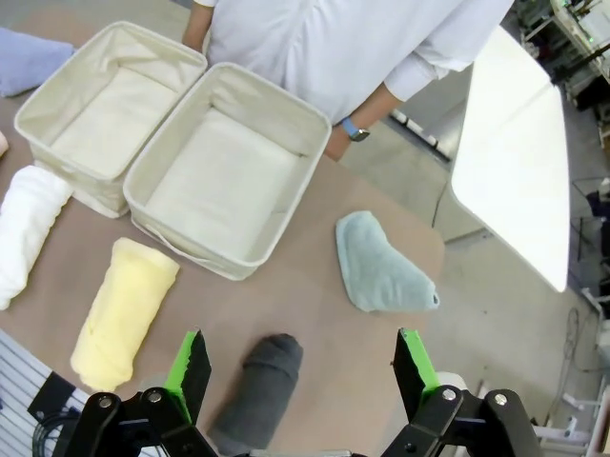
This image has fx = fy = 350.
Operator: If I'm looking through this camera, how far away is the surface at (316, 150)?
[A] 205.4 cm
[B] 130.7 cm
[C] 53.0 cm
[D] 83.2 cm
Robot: C
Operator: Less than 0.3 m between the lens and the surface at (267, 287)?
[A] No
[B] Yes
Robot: A
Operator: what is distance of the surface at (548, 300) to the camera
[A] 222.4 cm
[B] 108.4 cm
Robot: A
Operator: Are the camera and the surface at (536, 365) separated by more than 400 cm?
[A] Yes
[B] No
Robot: B
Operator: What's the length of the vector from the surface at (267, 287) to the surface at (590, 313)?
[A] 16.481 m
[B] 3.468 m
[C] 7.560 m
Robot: B
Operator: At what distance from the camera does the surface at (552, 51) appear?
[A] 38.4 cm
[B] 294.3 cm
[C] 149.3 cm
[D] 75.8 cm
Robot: B
